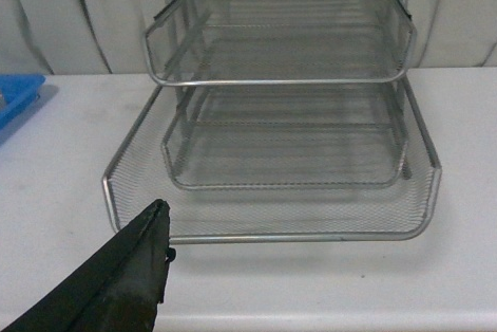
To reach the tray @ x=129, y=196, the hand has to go left.
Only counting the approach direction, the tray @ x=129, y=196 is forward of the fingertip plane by 18cm.
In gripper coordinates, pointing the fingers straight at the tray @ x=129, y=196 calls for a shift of 14cm to the left and 16cm down.
